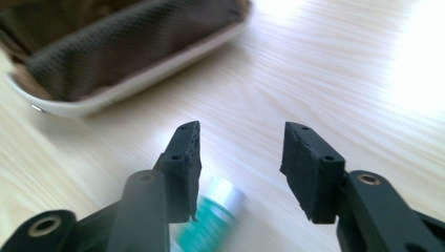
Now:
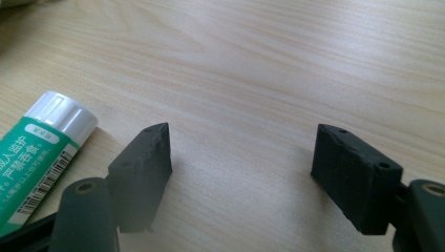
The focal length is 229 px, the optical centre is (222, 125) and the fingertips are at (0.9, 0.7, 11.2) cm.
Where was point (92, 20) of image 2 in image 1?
[223, 97]
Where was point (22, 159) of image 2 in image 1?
[211, 235]
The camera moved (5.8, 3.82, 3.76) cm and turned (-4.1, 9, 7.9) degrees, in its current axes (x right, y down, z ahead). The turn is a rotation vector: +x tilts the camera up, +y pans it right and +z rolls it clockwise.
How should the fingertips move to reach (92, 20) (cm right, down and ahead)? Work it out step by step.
Same point in image 1: (223, 97)
Lens distortion: small
Without the rotation = (223, 97) rotated by (4.1, -9, -7.9) degrees = (182, 82)
Shift in x = 182 - 92 = 90 px
Pixels from centre = 182 - 222 = -40 px
Depth = (focal length * move right - pixels from centre * move ahead) / shift = (229 * 5.8 - (-40) * 3.76) / 90 = (1328.2 - (-150.4)) / 90 = 1478.6 / 90 = 16.4 cm
Right of the camera = (x - centre x) * depth / focal length = (92 - 222) * 16.4 / 229 = -9.3 cm
Down from the camera = (y - centre y) * depth / focal length = (20 - 125) * 16.4 / 229 = -7.5 cm
From the fingertips = (right, down, depth) - fingertips = (-9.3, -7.5, 16.4) - (0.9, 0.7, 11.2) = (-10.2, -8.2, 5.2) cm
Would closing now pinch that exact spot? no
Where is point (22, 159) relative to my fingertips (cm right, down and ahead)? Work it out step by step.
Same point in image 1: (211, 235)
Lens distortion: small
Without the rotation = (211, 235) rotated by (4.1, -9, -7.9) degrees = (189, 220)
Shift in x = 189 - 22 = 167 px
Pixels from centre = 189 - 222 = -33 px
Depth = (focal length * move right - pixels from centre * move ahead) / shift = (229 * 5.8 - (-33) * 3.76) / 167 = (1328.2 - (-124.08)) / 167 = 1452.28 / 167 = 8.7 cm
Right of the camera = (x - centre x) * depth / focal length = (22 - 222) * 8.7 / 229 = -7.6 cm
Down from the camera = (y - centre y) * depth / focal length = (159 - 125) * 8.7 / 229 = 1.3 cm
From the fingertips = (right, down, depth) - fingertips = (-7.6, 1.3, 8.7) - (0.9, 0.7, 11.2) = (-8.5, 0.6, -2.5) cm
Would closing now pinch that exact spot? no
